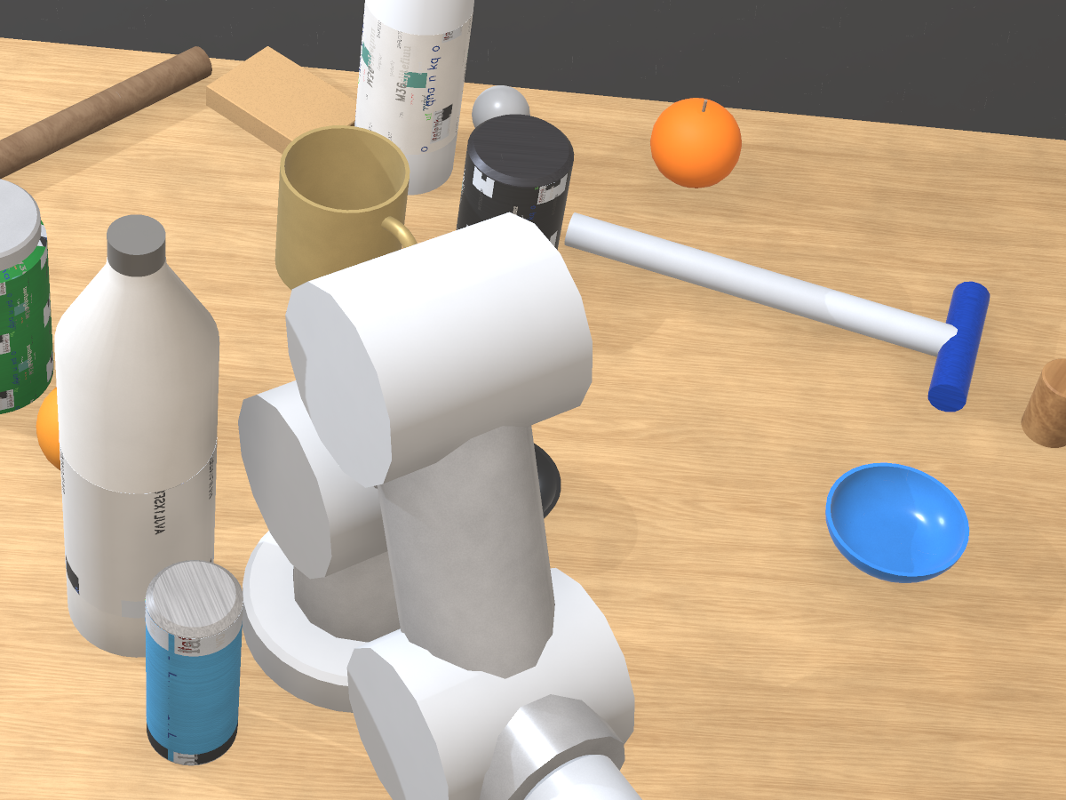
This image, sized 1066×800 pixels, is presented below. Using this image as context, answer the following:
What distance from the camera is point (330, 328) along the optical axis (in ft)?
3.63

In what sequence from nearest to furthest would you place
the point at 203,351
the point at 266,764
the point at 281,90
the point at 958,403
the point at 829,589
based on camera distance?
the point at 203,351 < the point at 266,764 < the point at 829,589 < the point at 958,403 < the point at 281,90

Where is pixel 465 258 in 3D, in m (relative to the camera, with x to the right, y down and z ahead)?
(-0.034, -0.071, 1.122)

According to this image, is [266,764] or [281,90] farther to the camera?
[281,90]

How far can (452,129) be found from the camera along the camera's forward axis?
1630mm

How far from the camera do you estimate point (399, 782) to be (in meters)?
1.23

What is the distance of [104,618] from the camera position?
1326 mm

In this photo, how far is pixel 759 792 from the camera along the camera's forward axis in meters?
1.34

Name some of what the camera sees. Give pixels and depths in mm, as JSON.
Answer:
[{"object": "hammer", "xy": [809, 300], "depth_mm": 1599}, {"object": "bottle", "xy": [134, 434], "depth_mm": 1199}]

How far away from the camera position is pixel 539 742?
45.96 inches

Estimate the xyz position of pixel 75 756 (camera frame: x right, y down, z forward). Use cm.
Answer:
(-26.6, 20.7, 129.9)

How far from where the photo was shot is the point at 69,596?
53.06 inches

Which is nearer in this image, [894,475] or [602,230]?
[894,475]

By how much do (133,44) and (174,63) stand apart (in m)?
0.32

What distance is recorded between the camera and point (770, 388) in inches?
61.66

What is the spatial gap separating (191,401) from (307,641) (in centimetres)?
19.9

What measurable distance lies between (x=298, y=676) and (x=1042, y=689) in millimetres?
471

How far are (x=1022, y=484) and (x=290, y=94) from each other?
610 mm
